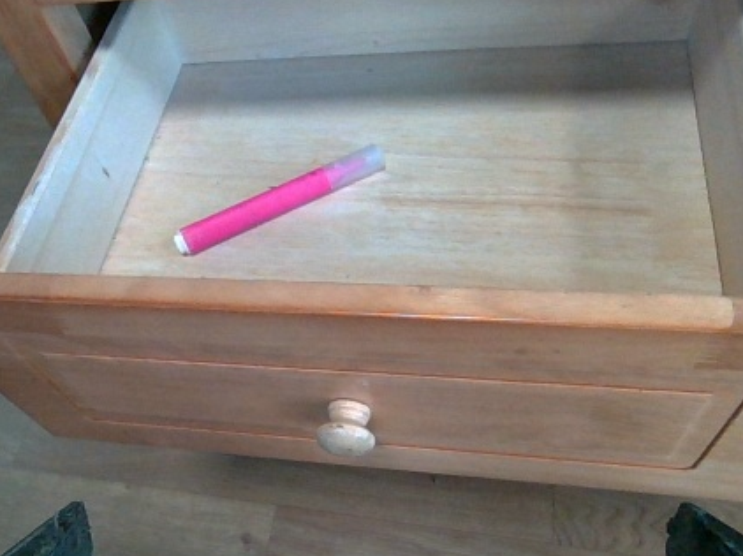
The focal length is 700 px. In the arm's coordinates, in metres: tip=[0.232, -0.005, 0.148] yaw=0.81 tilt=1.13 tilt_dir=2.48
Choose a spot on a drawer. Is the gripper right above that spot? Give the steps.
Drawer: pixel (342, 305)
Going straight down, the gripper lands: below the picture
Error right in the picture ≈ -0.014 m
Error up in the picture ≈ 0.112 m
Picture right, in the arm's axes = (cos(yaw), sin(yaw)) = (cos(0.81), sin(0.81)) = (0.689, 0.724)
Picture up, in the arm's axes = (-sin(yaw), cos(yaw)) = (-0.724, 0.689)
Move = error right × picture right + error up × picture up = -0.014 × (0.689, 0.724) + 0.112 × (-0.724, 0.689) = (-0.091, 0.067) m
Goal = tip + move = (0.232, -0.005) + (-0.091, 0.067) = (0.141, 0.062) m
Distance to move = √((-0.091)² + 0.067²) = 0.113 m
Lined up (within 0.02 m)? 0.113 ≥ 0.02, so no
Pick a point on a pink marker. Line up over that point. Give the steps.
Pink marker: pixel (272, 203)
Going straight down, the gripper lands: below the picture
Error right in the picture ≈ -0.067 m
Error up in the picture ≈ 0.269 m
Picture right, in the arm's axes = (cos(yaw), sin(yaw)) = (cos(0.81), sin(0.81)) = (0.689, 0.724)
Picture up, in the arm's axes = (-sin(yaw), cos(yaw)) = (-0.724, 0.689)
Move = error right × picture right + error up × picture up = -0.067 × (0.689, 0.724) + 0.269 × (-0.724, 0.689) = (-0.241, 0.137) m
Goal = tip + move = (0.232, -0.005) + (-0.241, 0.137) = (-0.009, 0.132) m
Distance to move = √((-0.241)² + 0.137²) = 0.277 m
Lined up to begin with (within 0.02 m)? 0.277 ≥ 0.02, so no
